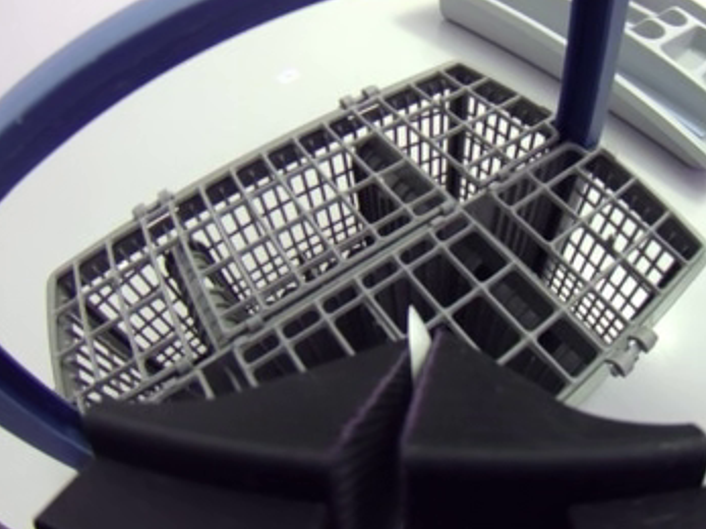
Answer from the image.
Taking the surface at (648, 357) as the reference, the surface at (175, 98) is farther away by 20.1 cm.
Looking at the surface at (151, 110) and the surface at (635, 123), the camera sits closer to the surface at (635, 123).
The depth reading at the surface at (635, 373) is 22.2 cm.
